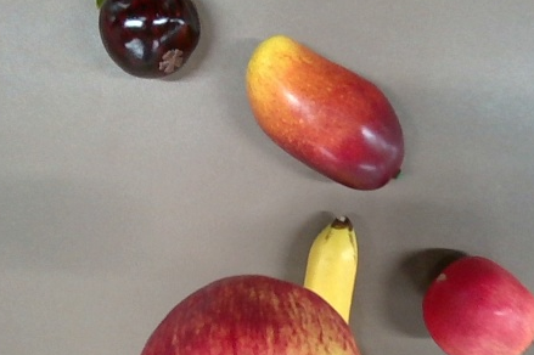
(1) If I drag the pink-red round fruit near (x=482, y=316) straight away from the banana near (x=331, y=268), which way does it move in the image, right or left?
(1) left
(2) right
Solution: (2)
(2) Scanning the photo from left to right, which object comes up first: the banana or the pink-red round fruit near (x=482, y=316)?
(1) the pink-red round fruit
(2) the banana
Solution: (2)
